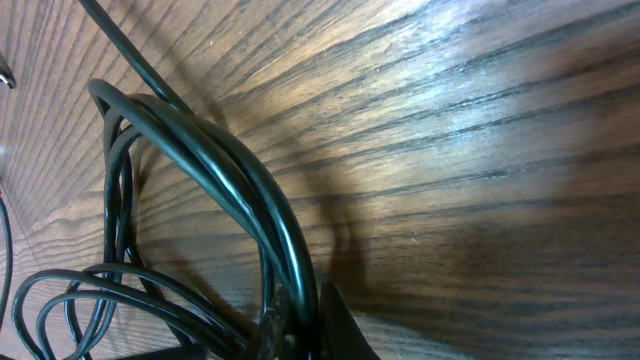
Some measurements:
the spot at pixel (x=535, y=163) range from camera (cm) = 6.1
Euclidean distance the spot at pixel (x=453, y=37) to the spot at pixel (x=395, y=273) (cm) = 5.7
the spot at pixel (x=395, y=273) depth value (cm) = 8.5
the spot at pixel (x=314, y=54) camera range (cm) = 8.0
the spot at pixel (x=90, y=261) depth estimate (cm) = 21.5
